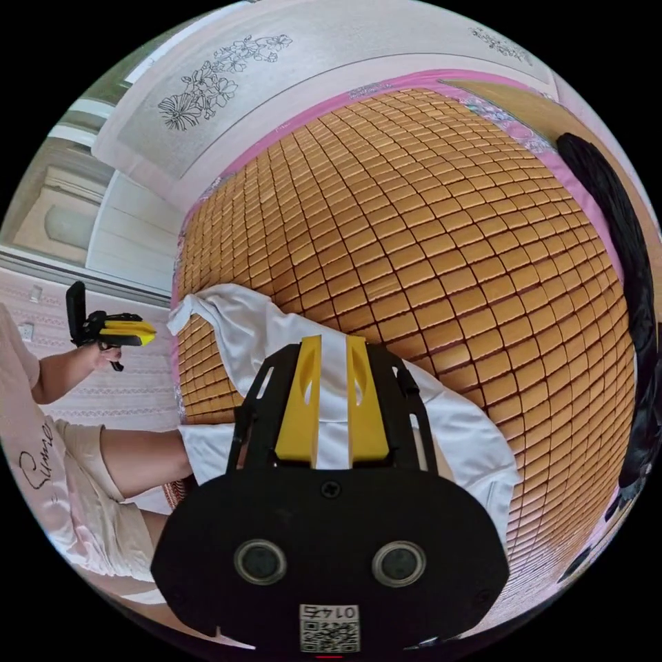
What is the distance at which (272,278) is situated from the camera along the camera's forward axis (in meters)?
0.279

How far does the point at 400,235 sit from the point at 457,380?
0.571 ft

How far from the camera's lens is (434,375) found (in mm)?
174

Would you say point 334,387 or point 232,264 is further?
point 232,264

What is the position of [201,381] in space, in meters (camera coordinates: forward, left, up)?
(0.326, 0.255, -0.086)

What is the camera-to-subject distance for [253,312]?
0.276 m

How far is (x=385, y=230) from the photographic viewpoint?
0.697 feet

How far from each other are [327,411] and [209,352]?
0.256m

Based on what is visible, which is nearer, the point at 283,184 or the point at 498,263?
the point at 498,263

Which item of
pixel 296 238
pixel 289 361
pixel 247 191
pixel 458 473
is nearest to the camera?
pixel 289 361

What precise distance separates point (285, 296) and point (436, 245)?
8.02 inches

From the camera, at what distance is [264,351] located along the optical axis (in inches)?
10.19

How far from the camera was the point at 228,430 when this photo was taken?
278 millimetres

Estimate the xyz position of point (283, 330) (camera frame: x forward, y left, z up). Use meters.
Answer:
(0.248, 0.063, 0.009)

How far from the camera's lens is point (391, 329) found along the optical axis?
197mm

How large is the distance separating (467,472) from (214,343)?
0.420m

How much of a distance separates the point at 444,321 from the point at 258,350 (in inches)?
9.36

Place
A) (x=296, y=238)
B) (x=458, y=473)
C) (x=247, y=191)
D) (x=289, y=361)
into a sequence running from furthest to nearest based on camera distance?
1. (x=247, y=191)
2. (x=296, y=238)
3. (x=458, y=473)
4. (x=289, y=361)

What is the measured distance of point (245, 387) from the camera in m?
0.268

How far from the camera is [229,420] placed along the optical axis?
0.282 m

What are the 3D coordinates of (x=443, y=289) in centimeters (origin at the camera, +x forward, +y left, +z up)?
(17.9, -11.7, 5.0)

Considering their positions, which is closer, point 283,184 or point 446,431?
point 446,431

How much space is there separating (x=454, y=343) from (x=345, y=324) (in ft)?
0.388
